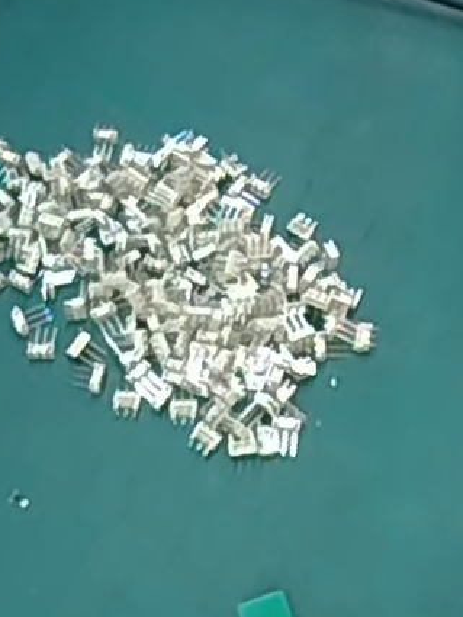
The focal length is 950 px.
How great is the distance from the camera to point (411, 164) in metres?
0.30

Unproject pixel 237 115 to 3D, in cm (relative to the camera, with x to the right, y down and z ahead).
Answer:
(0.2, -6.4, 31.2)

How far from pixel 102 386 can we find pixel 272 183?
0.275ft

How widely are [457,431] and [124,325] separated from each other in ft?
0.32

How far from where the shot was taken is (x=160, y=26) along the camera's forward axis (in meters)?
0.34

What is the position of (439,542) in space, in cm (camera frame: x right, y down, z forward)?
(5.3, 5.9, 25.1)

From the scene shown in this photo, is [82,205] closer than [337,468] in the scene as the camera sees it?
No

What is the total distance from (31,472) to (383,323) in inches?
4.23

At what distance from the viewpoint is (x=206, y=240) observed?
0.29 m

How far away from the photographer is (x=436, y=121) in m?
0.31

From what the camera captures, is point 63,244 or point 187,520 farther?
point 63,244

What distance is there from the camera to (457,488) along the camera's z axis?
10.07 inches

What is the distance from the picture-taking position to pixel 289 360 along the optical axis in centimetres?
26.8

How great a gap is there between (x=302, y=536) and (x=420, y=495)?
0.03m

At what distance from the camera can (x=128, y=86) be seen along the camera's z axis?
32.0 cm

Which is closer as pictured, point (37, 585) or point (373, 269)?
point (37, 585)

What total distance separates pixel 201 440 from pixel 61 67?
144mm

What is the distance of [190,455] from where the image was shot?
0.27 meters

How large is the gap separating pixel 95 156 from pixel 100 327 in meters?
0.06

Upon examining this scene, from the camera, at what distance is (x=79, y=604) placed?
0.25 metres

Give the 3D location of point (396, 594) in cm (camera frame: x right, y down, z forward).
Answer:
(4.1, 7.1, 24.7)
